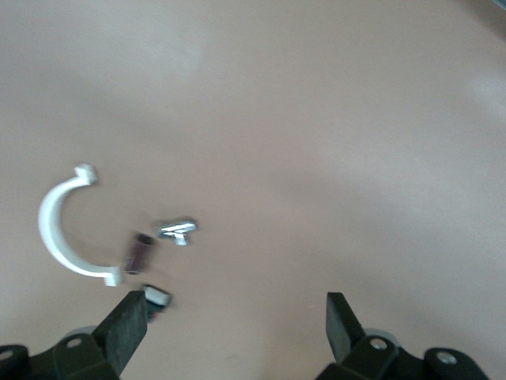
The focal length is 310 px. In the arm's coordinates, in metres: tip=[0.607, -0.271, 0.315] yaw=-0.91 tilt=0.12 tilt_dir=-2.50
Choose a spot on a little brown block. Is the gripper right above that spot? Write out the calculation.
Little brown block: at (141, 252)
Where the gripper would land: (249, 190)
Offset right in the image ~ -0.172 m
Offset up in the image ~ -0.093 m
Image right, in the arm's axes = (cos(yaw), sin(yaw)) = (cos(-0.91), sin(-0.91)) = (0.614, -0.790)
Image up, in the arm's axes = (-sin(yaw), cos(yaw)) = (0.790, 0.614)
Move = offset right * image right + offset up * image up = -0.172 * (0.614, -0.790) + (-0.093) * (0.790, 0.614) = (-0.179, 0.079) m
Target = tip + move = (0.607, -0.271) + (-0.179, 0.079) = (0.428, -0.192) m
Length of the move = sqrt((-0.179)**2 + 0.079**2) = 0.196 m
Lined up (within 0.02 m)? 0.196 >= 0.02, so no
